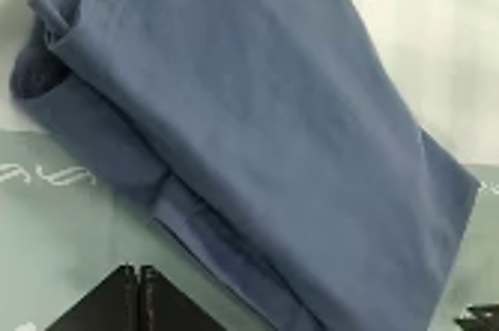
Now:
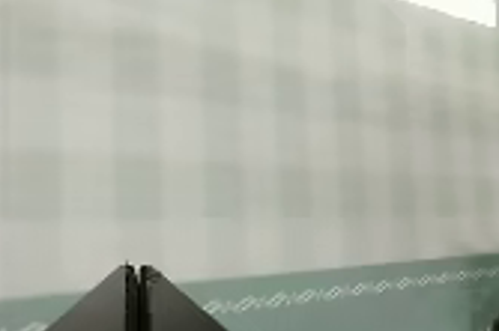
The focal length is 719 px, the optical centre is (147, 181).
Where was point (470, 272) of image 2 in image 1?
out of view
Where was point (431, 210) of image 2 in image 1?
out of view
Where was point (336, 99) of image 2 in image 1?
out of view
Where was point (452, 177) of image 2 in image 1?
out of view
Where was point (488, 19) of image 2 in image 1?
out of view
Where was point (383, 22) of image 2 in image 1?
out of view
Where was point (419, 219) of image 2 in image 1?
out of view
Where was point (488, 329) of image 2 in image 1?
out of view
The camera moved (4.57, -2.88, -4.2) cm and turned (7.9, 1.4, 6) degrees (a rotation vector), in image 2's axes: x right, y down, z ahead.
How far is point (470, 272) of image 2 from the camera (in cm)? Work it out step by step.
Same point in image 1: out of view, so can't triangulate
Depth ≈ 67.3 cm
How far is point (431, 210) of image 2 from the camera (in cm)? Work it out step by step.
Same point in image 1: out of view, so can't triangulate
Depth ≈ 64.4 cm
